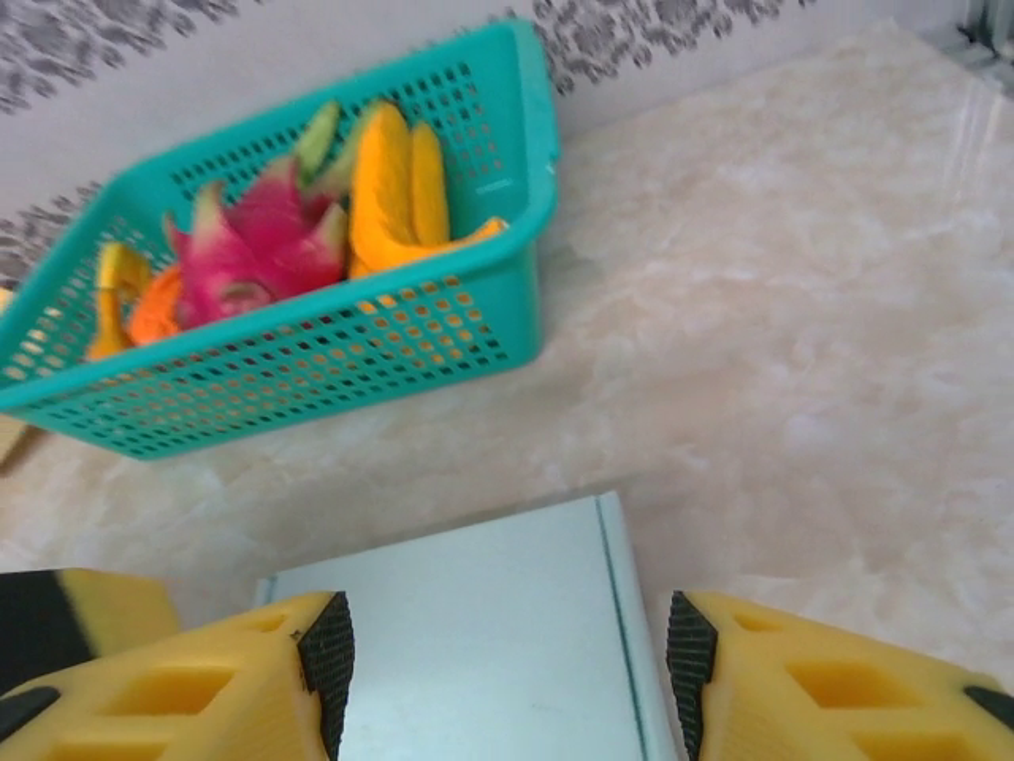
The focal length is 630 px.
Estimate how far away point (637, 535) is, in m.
0.265
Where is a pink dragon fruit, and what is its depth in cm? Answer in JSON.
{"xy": [270, 249], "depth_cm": 35.9}
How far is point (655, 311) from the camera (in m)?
0.345
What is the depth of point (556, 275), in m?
0.394
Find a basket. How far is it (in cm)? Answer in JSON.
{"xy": [452, 317], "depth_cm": 30.0}
